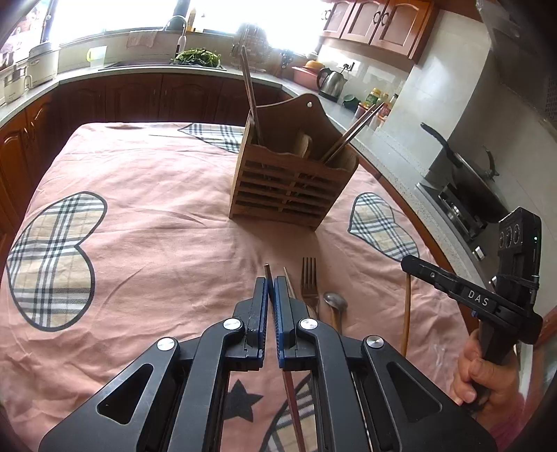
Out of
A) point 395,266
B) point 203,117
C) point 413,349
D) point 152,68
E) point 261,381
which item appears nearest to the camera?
point 261,381

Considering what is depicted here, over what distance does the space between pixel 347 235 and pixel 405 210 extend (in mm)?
289

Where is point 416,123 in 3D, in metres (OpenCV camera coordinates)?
(0.644, -0.456, 0.689)

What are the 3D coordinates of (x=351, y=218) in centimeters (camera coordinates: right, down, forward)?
(16.0, -1.9, 39.4)

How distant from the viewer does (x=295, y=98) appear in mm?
242

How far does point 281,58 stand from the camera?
1.28m

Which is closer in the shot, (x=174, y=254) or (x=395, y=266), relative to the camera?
(x=174, y=254)

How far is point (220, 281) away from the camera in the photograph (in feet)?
0.75

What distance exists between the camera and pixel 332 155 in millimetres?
286

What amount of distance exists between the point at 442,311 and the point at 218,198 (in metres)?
0.46

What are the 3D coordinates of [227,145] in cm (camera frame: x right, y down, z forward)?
(-8.9, -18.0, 43.6)

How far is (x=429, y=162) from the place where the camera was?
666 mm

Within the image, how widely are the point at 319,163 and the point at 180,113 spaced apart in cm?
115.8

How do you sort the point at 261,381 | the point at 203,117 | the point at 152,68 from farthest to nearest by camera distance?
1. the point at 203,117
2. the point at 152,68
3. the point at 261,381

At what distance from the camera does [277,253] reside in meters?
0.28

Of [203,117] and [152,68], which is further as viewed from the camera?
[203,117]

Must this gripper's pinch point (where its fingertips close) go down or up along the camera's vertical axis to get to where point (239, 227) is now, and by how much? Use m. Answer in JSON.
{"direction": "up", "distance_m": 0.037}

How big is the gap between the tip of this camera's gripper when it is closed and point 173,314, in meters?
0.12

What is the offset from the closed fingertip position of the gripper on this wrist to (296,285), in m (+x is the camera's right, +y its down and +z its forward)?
(0.035, 0.036, 0.127)

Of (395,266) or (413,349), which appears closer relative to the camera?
(413,349)

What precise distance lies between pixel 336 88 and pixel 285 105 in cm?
131.3

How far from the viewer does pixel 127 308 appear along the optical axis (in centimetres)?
16.9

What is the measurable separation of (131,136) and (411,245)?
656 millimetres

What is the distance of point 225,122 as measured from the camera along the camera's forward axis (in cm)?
118.1

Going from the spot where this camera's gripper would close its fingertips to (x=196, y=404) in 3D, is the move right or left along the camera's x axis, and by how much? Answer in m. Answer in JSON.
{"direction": "left", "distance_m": 0.017}

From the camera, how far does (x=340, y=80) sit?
115.6 centimetres

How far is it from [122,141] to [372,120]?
3.731ft
